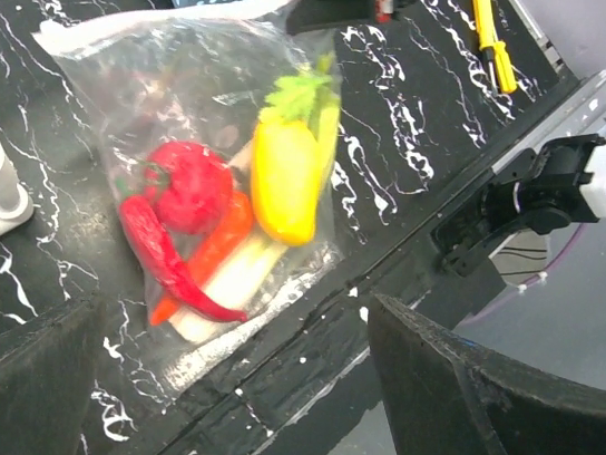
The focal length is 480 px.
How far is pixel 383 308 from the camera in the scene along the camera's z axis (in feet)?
0.457

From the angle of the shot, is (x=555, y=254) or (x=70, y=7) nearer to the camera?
(x=70, y=7)

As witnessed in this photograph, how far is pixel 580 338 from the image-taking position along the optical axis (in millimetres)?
674

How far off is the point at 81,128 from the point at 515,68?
1.870 feet

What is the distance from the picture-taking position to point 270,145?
43.3 cm

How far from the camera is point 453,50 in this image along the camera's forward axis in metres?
0.662

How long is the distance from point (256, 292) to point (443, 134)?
318 mm

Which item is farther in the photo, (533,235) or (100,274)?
(533,235)

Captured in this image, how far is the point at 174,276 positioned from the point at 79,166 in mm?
158

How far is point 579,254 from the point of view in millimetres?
694

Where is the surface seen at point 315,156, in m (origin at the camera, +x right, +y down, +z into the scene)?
(0.010, -0.064, 0.448)

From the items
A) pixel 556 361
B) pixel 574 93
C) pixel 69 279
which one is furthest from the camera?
pixel 574 93

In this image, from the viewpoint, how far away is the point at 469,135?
0.652 m

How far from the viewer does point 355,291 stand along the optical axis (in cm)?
56.2

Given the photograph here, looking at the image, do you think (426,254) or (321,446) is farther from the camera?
(426,254)

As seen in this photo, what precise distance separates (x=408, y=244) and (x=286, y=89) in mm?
248

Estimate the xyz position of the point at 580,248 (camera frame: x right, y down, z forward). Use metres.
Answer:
(0.372, 0.029, 0.696)

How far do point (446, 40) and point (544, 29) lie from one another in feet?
0.619

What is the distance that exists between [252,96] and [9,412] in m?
0.427

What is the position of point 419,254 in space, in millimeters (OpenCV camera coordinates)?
(138, 33, 600)

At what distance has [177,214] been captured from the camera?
414mm

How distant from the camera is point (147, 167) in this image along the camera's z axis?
432 millimetres

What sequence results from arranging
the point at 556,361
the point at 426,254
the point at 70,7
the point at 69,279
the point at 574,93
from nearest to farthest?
1. the point at 69,279
2. the point at 70,7
3. the point at 426,254
4. the point at 556,361
5. the point at 574,93
